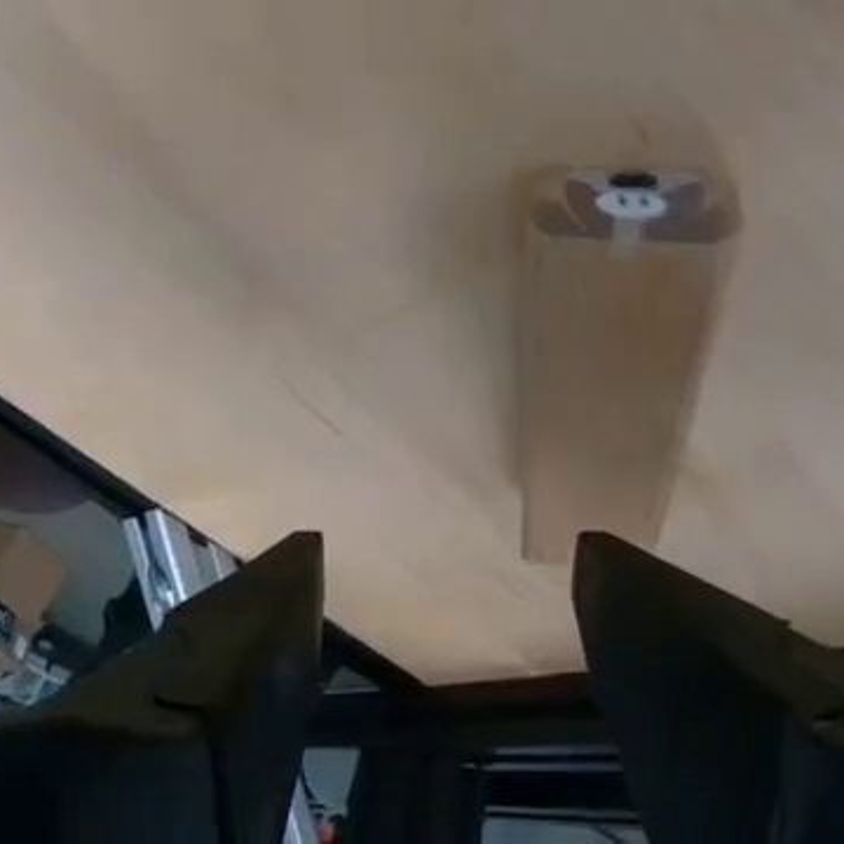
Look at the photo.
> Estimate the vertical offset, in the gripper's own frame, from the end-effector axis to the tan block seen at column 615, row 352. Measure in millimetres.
You'd move 27 millimetres up.
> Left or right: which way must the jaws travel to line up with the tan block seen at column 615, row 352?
Should be right.
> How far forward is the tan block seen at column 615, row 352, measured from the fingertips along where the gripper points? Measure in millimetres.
9 millimetres forward.
